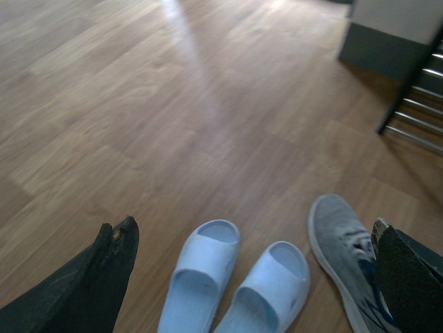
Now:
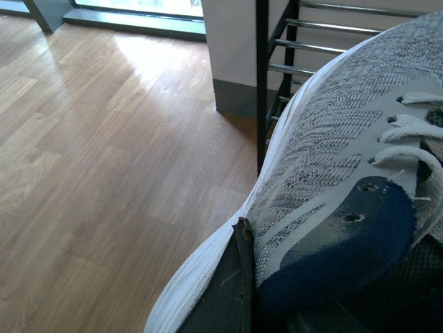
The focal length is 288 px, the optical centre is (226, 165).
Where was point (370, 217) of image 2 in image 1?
on the gripper
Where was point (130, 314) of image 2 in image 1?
hidden
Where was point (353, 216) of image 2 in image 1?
on the gripper
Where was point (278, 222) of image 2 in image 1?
moved
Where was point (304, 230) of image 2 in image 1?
moved
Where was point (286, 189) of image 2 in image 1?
moved
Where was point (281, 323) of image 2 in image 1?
on the gripper
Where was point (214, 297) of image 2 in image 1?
on the gripper
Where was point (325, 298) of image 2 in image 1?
on the gripper
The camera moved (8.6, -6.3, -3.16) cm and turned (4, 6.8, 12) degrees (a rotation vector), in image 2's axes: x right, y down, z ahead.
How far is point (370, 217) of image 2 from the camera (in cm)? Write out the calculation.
Match in image 1: it moves with the camera, so can't triangulate
Estimated depth ~ 6.3 cm
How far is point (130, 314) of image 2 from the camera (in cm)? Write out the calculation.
Match in image 1: hidden, so can't triangulate
Estimated depth ~ 59.3 cm
